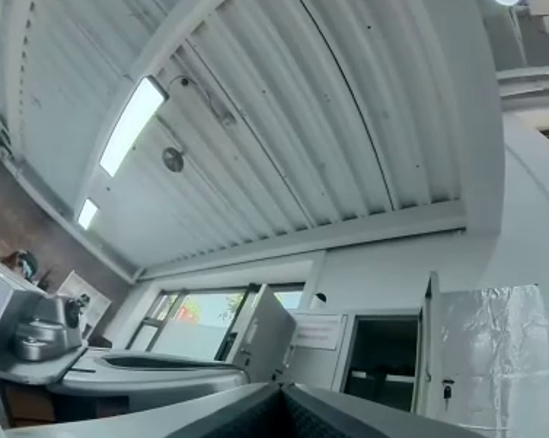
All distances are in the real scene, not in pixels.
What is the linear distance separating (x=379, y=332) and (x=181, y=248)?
300.9 centimetres

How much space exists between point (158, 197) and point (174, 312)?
1.900m

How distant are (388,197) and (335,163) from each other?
18.18 inches

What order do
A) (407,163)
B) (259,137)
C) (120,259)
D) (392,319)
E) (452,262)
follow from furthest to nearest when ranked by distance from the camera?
(120,259)
(259,137)
(407,163)
(452,262)
(392,319)

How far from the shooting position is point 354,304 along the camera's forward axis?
4.226 feet

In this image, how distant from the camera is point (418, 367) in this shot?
48.1 centimetres

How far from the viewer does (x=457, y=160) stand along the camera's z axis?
3.819 feet

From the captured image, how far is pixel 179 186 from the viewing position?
7.448ft

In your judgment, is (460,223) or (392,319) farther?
(460,223)

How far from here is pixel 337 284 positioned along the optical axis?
1501 mm

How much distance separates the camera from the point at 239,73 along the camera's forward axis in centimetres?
137.4

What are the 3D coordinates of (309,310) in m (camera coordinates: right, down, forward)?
(0.155, 0.401, 0.899)

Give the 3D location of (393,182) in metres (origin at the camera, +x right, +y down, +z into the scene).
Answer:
(0.837, -0.286, 1.470)

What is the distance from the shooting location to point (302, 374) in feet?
2.189

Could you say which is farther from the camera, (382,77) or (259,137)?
(259,137)

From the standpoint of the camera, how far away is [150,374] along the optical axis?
80 mm

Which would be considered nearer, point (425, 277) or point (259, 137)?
point (425, 277)

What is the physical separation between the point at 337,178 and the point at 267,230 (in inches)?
36.62

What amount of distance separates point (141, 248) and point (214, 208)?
228.2 cm

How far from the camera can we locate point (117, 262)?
407.9 cm

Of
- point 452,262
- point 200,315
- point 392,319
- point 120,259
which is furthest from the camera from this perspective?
point 120,259

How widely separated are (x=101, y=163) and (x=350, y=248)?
93.32 inches

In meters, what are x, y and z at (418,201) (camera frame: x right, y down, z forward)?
(1.053, -0.169, 1.469)
